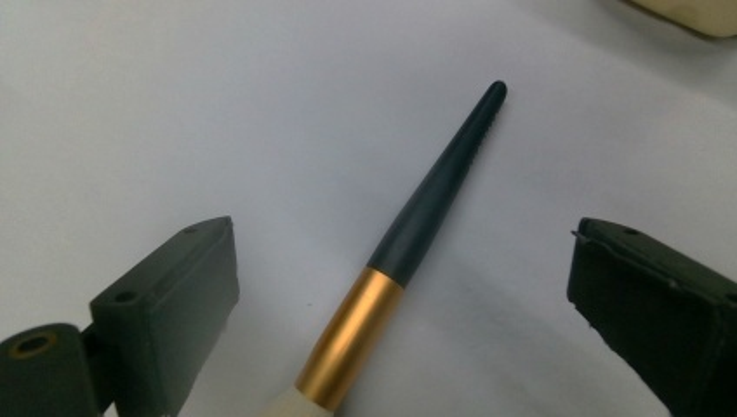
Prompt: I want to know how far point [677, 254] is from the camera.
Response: About 0.072m.

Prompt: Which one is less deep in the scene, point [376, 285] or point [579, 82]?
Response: Point [376, 285] is closer to the camera.

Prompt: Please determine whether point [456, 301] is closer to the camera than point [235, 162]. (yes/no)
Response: Yes.

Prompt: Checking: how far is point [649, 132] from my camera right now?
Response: Approximately 0.156m.

